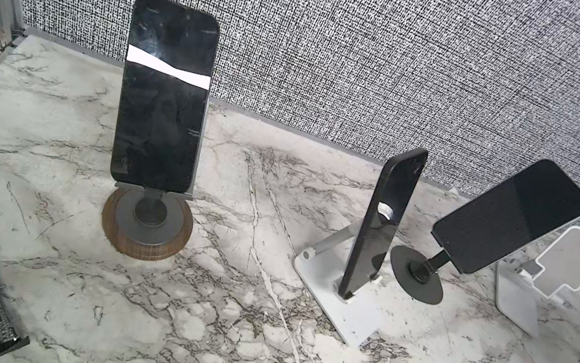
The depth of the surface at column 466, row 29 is 0.543 m.
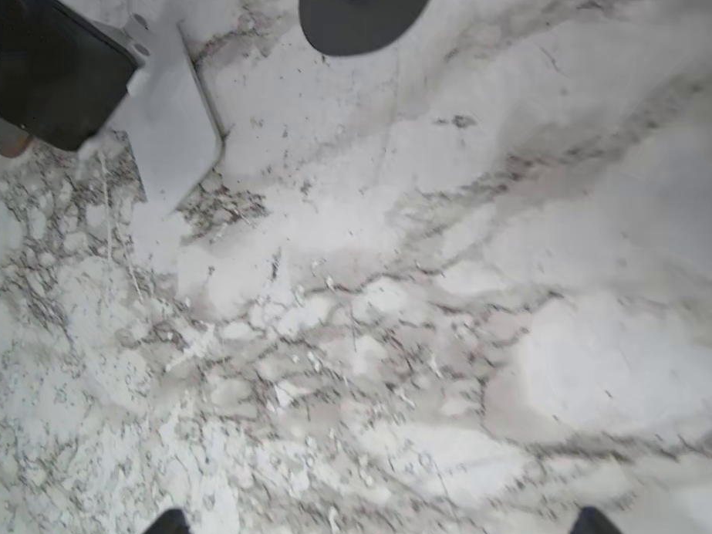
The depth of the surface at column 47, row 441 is 0.382 m.
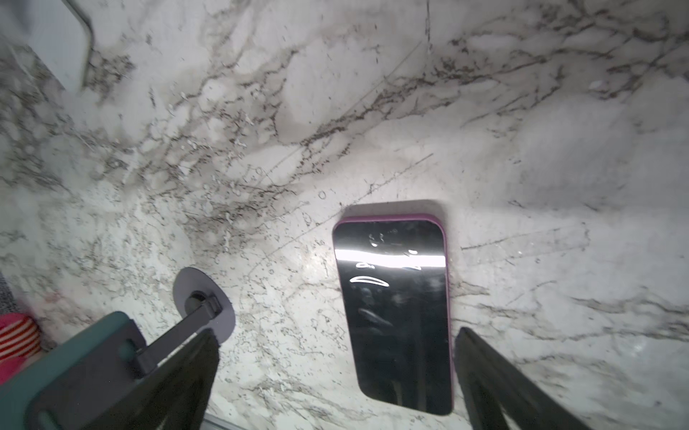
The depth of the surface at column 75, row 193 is 0.288 m.
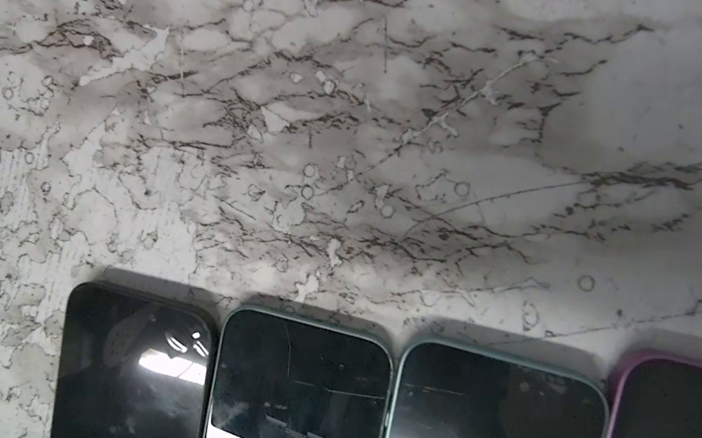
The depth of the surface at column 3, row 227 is 0.204 m.
